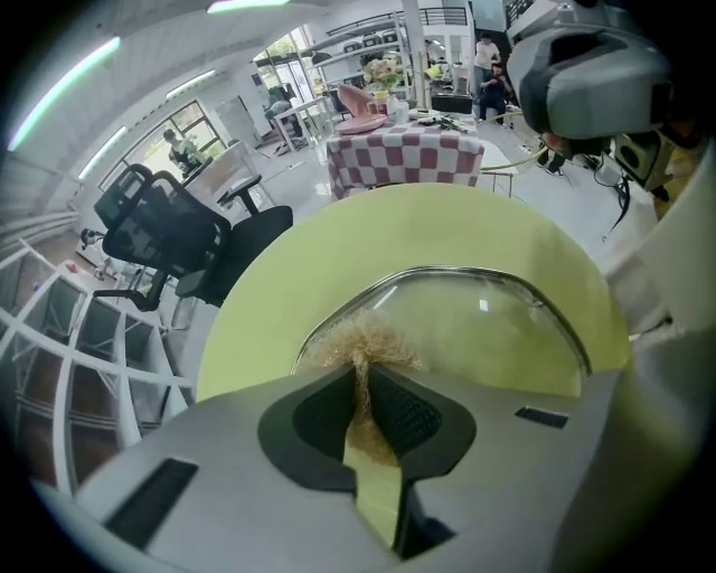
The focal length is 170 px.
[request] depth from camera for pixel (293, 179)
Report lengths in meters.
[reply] I'd say 2.102 m.
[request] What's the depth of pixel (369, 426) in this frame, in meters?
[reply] It's 0.094 m away.
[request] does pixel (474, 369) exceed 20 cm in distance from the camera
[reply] No
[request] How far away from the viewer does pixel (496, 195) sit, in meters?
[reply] Estimated at 0.193 m.
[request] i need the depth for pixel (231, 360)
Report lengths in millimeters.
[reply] Depth: 166 mm.
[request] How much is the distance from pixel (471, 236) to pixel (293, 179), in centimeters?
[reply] It's about 259.5 cm.
